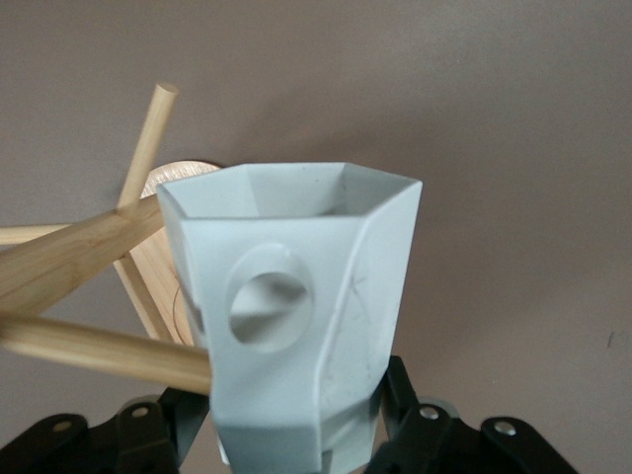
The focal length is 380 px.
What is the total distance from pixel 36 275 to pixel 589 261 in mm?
478

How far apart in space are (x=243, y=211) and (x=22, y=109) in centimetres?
26.6

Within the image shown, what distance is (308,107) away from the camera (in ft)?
1.11

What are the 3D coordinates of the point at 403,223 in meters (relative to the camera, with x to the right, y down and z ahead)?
(0.028, -0.006, 0.127)

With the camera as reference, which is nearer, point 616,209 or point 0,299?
point 0,299

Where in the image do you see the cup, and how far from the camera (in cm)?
(336,295), 11.0 cm

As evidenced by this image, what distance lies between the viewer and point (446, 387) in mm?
425

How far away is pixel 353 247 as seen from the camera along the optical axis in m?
0.10

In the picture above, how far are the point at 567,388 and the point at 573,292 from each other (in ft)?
0.40

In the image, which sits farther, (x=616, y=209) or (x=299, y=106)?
(x=616, y=209)

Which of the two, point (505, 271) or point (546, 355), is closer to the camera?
point (505, 271)

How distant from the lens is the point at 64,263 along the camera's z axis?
0.14 metres

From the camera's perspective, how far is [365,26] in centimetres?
32.8

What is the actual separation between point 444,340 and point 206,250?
36.5 centimetres

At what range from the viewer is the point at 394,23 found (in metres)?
0.33

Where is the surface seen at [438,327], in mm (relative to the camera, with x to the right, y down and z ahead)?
(127, 91, 405)

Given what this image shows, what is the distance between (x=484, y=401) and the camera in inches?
17.13

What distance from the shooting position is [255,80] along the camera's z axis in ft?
1.07
